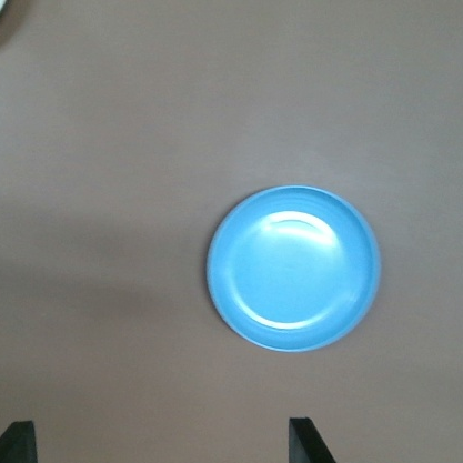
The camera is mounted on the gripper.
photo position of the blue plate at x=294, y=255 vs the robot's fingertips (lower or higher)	Higher
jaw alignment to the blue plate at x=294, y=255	Right: 13.8 centimetres and up: 3.3 centimetres
